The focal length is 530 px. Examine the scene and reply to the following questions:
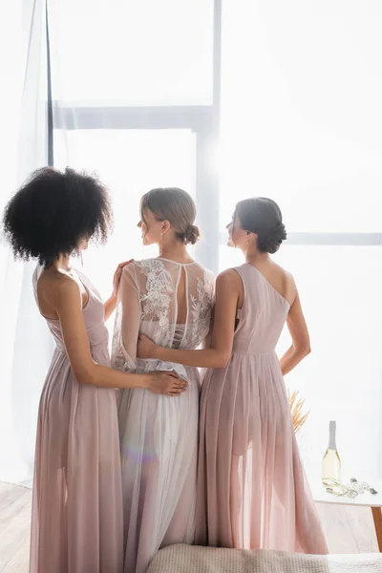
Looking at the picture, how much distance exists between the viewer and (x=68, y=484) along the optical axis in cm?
187

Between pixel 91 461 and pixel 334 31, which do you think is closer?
pixel 91 461

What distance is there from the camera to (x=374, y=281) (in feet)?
10.4

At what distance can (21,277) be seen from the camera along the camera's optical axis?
3221mm

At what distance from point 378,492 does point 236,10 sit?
2587mm

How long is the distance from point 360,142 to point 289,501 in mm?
2013

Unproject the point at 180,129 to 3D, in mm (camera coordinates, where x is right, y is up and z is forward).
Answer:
(-58, 909, 3092)

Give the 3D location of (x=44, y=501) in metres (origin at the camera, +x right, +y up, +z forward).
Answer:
(-0.52, -0.77, 1.91)

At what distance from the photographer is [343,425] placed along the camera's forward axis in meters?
3.24

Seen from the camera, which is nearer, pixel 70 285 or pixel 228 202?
pixel 70 285

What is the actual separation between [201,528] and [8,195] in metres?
2.30

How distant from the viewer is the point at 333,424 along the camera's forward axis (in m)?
2.38

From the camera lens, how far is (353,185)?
3.09 m

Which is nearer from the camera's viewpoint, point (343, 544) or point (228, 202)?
point (343, 544)

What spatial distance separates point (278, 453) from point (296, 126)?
1861 mm

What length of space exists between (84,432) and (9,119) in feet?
7.35

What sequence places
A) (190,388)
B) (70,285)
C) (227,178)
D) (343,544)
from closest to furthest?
(70,285)
(190,388)
(343,544)
(227,178)

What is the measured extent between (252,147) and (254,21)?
689 millimetres

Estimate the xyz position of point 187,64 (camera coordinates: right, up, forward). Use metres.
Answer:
(-0.02, 1.26, 3.03)

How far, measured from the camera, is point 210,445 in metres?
2.03

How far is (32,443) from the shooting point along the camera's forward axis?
10.8ft

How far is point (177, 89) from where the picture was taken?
3.05m

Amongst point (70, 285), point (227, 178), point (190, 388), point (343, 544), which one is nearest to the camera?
point (70, 285)
